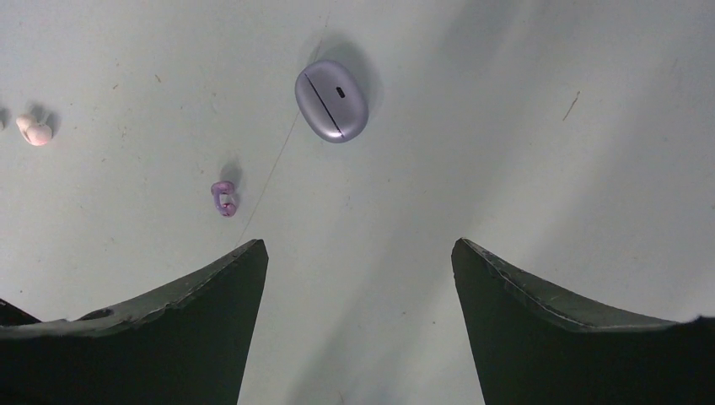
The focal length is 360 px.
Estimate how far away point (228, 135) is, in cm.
30.0
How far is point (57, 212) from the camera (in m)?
0.31
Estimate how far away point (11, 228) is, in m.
0.32
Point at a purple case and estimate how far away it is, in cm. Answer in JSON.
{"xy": [329, 94], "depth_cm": 26.6}
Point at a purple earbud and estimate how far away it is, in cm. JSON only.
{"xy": [222, 189], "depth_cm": 29.2}
